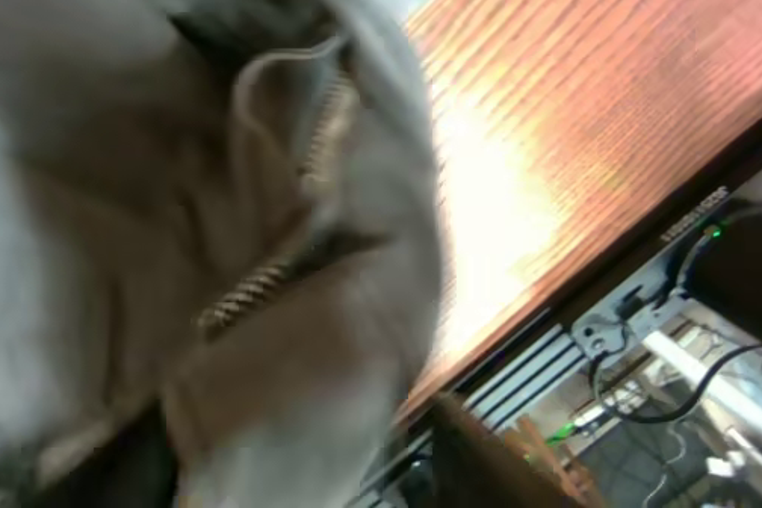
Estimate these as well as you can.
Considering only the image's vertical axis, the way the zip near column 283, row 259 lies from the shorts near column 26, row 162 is down.
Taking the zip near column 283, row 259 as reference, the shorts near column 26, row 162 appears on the left side in the photo.
